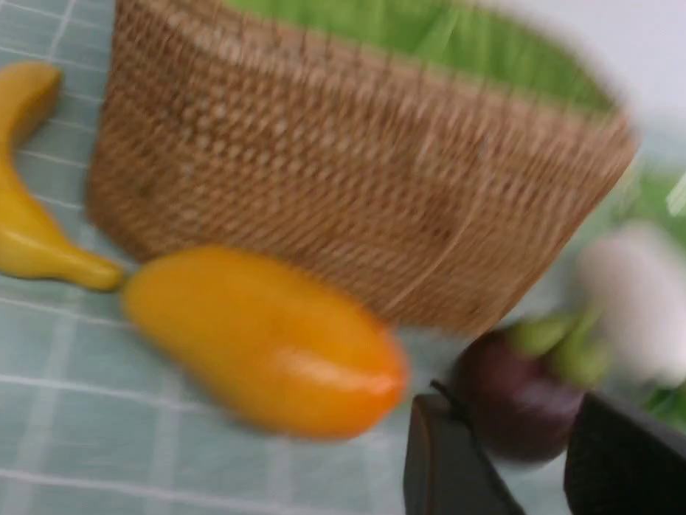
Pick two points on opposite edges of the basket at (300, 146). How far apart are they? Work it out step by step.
Actual size ≈ 23.0 cm
Edges: (101, 110), (577, 227)
Size in the image = sqrt((577 - 101)^2 + (227 - 110)^2) = 490 px
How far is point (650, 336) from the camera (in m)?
0.38
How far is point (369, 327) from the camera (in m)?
0.26
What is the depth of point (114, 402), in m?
0.27
